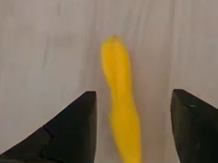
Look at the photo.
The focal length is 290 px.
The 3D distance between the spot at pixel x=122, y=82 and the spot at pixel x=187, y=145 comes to 3 inches.
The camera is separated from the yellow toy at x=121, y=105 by 6 inches.
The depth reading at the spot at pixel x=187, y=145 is 3 inches.
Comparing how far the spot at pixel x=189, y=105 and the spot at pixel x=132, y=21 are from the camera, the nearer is the spot at pixel x=189, y=105.
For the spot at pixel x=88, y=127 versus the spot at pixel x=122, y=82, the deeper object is the spot at pixel x=122, y=82.
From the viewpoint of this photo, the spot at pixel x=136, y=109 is 6 inches away.
